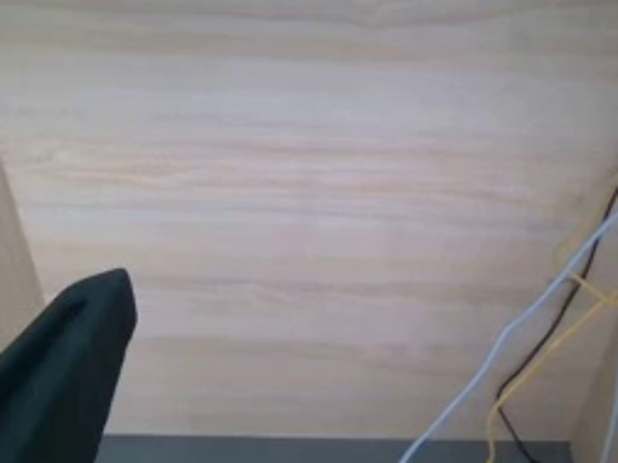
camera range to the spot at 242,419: 116.9 centimetres
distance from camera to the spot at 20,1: 81.3 centimetres
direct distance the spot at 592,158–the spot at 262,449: 61.0 centimetres
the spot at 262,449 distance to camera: 117.5 centimetres
